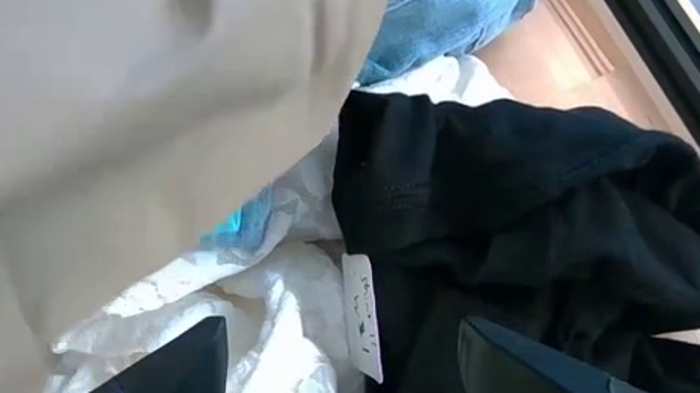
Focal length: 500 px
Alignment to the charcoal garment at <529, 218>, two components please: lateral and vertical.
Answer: Slide 73 mm right and 2 mm up.
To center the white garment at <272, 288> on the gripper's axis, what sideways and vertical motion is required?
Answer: The in-plane displacement from the gripper axis to the white garment at <272, 288> amounts to 26 mm left and 34 mm down.
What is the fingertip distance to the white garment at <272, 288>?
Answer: About 106 mm.
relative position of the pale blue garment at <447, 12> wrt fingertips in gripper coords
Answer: I'd say 50 mm right, 78 mm up and 140 mm forward.
